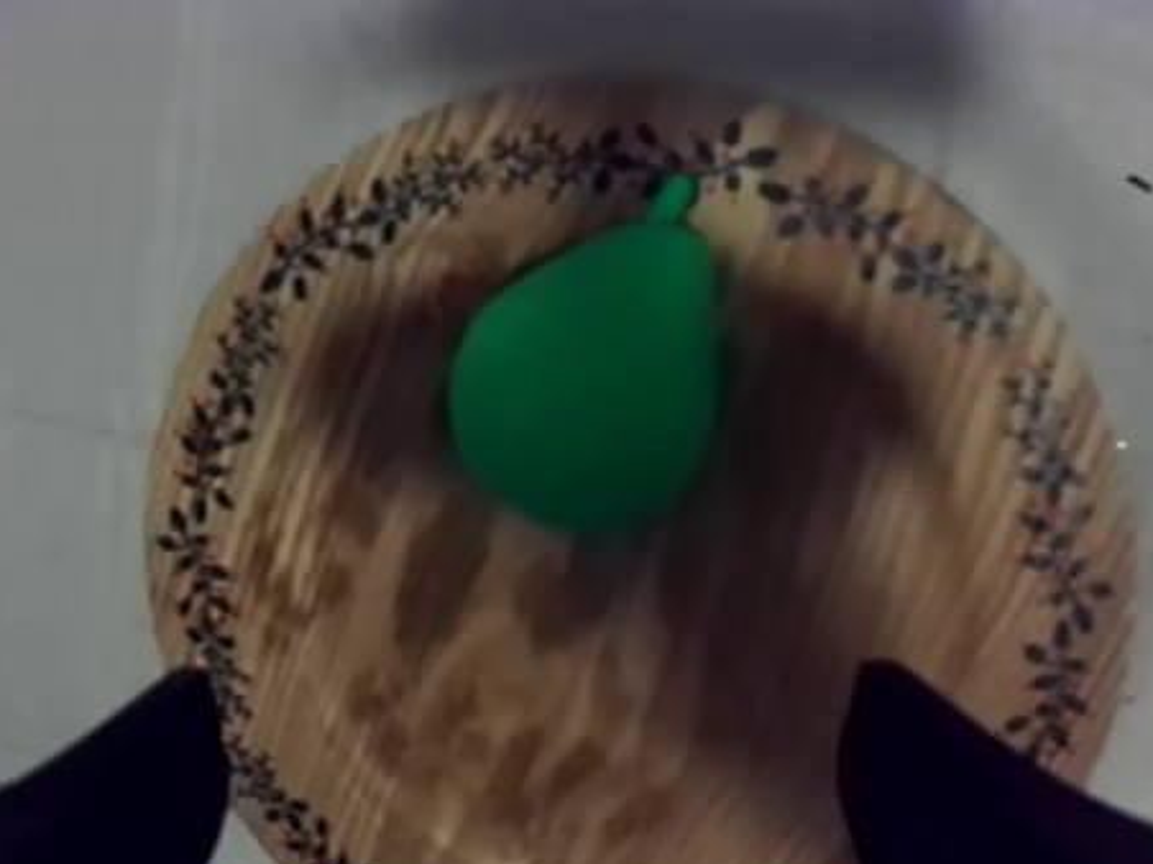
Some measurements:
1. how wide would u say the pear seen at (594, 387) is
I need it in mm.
Close to 68 millimetres.
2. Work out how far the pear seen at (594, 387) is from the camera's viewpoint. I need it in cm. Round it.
Close to 23 centimetres.
